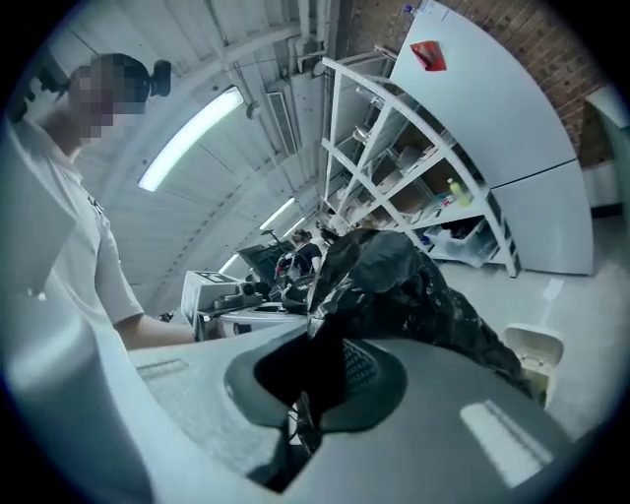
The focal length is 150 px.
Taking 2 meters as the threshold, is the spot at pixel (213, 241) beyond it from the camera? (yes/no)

yes

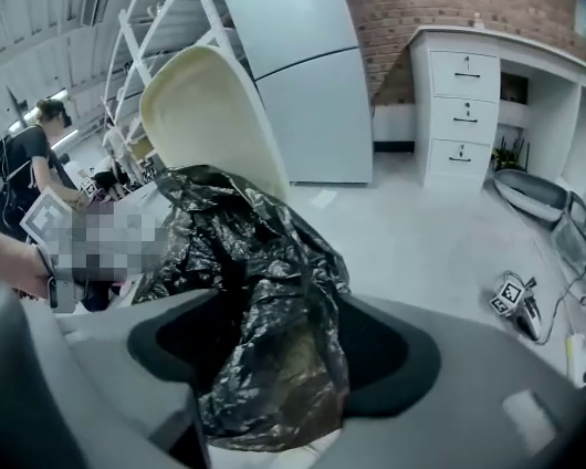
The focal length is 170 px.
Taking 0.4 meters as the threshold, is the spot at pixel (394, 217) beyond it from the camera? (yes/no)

yes

